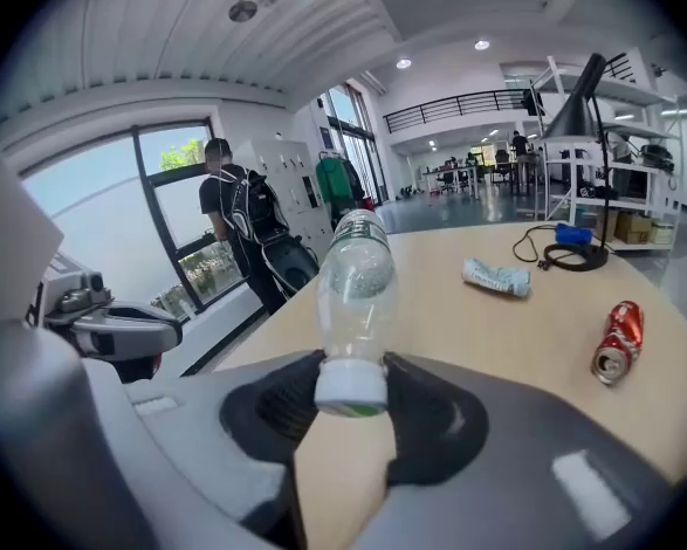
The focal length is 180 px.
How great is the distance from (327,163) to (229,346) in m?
2.88

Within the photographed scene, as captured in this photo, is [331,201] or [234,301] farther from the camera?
[331,201]

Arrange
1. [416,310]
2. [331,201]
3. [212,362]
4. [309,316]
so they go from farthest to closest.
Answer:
1. [331,201]
2. [212,362]
3. [309,316]
4. [416,310]

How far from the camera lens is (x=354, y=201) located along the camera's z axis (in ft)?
9.44

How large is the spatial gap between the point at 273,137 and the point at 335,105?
2657 mm

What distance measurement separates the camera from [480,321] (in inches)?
9.78

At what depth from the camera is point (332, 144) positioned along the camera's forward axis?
9.831 feet

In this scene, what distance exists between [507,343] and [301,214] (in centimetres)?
203.1

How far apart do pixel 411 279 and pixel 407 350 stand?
22.0 centimetres

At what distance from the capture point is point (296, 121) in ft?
7.55

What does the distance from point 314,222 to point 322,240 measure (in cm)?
24.6

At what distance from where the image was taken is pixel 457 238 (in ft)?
1.84

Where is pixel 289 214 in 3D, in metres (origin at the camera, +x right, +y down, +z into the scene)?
(-0.574, -0.634, 1.790)

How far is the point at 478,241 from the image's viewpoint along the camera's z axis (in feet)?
1.60

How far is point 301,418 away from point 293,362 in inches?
1.19

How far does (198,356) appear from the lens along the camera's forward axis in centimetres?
153.0

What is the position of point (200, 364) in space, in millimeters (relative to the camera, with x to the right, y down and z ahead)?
(-1557, 973, 1552)

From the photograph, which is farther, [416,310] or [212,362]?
[212,362]

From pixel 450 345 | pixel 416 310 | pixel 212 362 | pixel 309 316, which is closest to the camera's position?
pixel 450 345

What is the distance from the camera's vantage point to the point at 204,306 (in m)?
1.75

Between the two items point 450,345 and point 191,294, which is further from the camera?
point 191,294

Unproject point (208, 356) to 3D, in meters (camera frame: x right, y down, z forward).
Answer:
(-1.483, 0.894, 1.624)

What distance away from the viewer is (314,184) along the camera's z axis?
208.6cm
